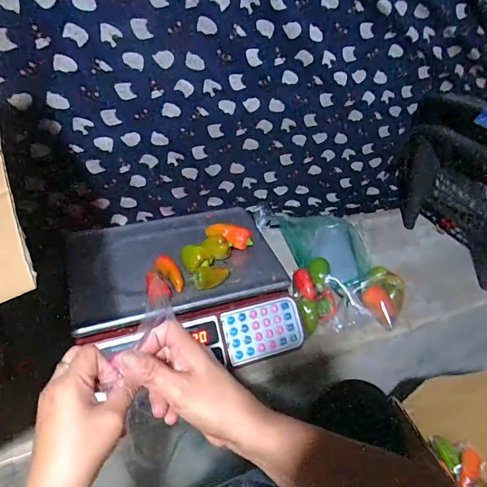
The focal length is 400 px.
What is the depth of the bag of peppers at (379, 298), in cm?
75.4
